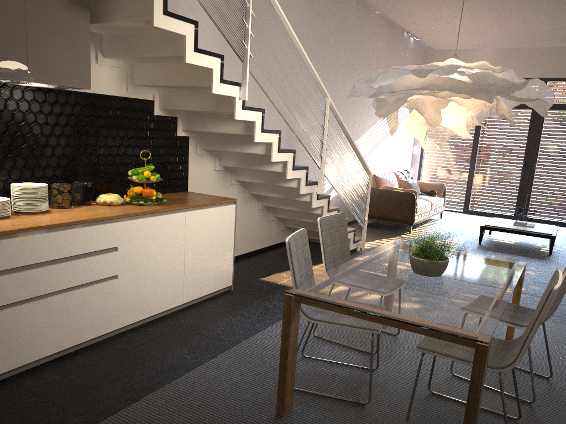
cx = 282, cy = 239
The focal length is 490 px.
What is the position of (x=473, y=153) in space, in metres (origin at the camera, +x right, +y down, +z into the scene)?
(4.15, -1.87, 10.66)

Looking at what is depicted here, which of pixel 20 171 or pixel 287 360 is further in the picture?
pixel 20 171

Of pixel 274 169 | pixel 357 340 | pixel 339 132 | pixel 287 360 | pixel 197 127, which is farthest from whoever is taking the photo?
pixel 339 132

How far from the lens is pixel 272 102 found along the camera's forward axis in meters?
4.17

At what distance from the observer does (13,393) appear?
8.94 ft

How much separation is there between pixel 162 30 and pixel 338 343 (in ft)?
8.38

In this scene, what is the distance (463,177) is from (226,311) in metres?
8.36

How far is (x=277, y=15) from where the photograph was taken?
4008 millimetres

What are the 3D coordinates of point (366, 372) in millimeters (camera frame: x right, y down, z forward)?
(551, 883, 3221)

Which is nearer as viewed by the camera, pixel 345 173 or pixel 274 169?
pixel 274 169

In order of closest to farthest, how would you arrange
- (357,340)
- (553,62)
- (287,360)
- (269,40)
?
(287,360)
(357,340)
(269,40)
(553,62)

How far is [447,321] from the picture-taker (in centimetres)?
227

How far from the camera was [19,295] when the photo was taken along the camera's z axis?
111 inches

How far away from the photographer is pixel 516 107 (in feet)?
33.1

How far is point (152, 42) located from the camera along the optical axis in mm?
3459

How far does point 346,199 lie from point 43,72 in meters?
3.70

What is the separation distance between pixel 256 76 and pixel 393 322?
2.43m

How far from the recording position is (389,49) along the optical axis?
29.2ft

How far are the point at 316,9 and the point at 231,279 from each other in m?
3.94

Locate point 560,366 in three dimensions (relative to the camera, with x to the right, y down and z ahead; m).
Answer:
(1.99, 0.92, 3.51)

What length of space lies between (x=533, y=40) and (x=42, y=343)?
9.31 meters

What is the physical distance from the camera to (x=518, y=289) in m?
3.53

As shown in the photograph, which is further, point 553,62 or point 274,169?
point 553,62
